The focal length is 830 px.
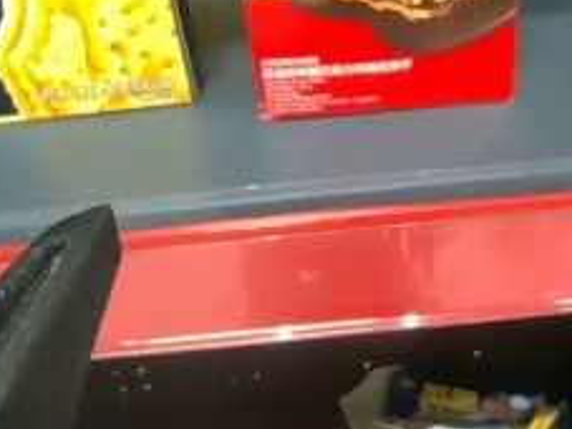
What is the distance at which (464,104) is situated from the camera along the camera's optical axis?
315 mm

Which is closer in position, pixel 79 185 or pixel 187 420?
pixel 79 185

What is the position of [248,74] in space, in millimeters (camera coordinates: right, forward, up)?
(-14, 353, 57)

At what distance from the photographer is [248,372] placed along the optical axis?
0.65 meters

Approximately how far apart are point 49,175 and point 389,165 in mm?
120

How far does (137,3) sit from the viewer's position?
316mm

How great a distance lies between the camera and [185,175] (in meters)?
0.30

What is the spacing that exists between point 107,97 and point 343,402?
274 mm

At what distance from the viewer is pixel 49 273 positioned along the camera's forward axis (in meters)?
0.11

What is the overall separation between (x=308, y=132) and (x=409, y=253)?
0.07m

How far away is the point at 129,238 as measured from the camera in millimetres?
273

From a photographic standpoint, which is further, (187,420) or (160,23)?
(187,420)

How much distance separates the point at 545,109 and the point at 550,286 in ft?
0.24

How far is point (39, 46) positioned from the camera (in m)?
0.33

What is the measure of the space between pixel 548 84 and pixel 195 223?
15.0 cm

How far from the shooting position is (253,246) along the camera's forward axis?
0.886 ft

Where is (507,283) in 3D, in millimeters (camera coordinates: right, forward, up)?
(74, 269, -23)

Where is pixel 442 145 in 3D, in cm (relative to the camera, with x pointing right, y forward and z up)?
(5.6, 29.2, 2.4)

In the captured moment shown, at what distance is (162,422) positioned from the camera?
2.045 feet

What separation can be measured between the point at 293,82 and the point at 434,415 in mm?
286
